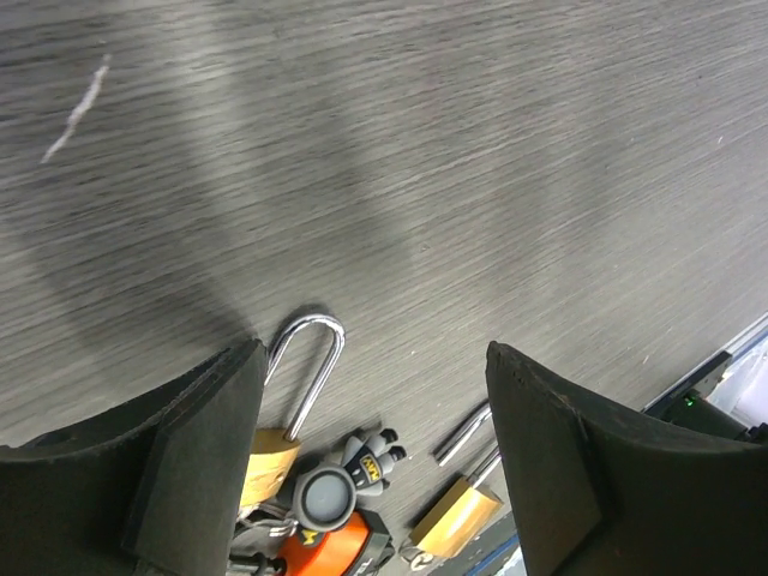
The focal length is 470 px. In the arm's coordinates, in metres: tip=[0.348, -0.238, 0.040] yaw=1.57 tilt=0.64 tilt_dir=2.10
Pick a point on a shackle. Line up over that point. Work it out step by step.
Shackle: at (300, 323)
Going straight down, the gripper lands at: (336, 309)
Gap right in the image: about -0.014 m
Gap up in the image: about 0.001 m
Image right, in the arm's axes = (cos(yaw), sin(yaw)) = (cos(1.57), sin(1.57)) = (0.001, 1.000)
Image up, in the arm's axes = (-sin(yaw), cos(yaw)) = (-1.000, 0.001)
Move = gap right * image right + gap up * image up = -0.014 * (0.001, 1.000) + 0.001 * (-1.000, 0.001) = (-0.001, -0.014) m
Target = tip + move = (0.348, -0.238) + (-0.001, -0.014) = (0.347, -0.252) m
Length of the move = sqrt((-0.001)^2 + (-0.014)^2) = 0.014 m
Already lined up (within 0.02 m)? 0.014 < 0.02, so yes
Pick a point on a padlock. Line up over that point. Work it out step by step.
Padlock: at (276, 447)
Going straight down, the gripper lands at: (336, 309)
Gap right in the image: about -0.031 m
Gap up in the image: about -0.046 m
Image right, in the arm's axes = (cos(yaw), sin(yaw)) = (cos(1.57), sin(1.57)) = (0.001, 1.000)
Image up, in the arm's axes = (-sin(yaw), cos(yaw)) = (-1.000, 0.001)
Move = gap right * image right + gap up * image up = -0.031 * (0.001, 1.000) + (-0.046) * (-1.000, 0.001) = (0.046, -0.031) m
Target = tip + move = (0.348, -0.238) + (0.046, -0.031) = (0.394, -0.269) m
Length of the move = sqrt(0.046^2 + (-0.031)^2) = 0.055 m
Already lined up (within 0.02 m)? 0.055 >= 0.02, so no
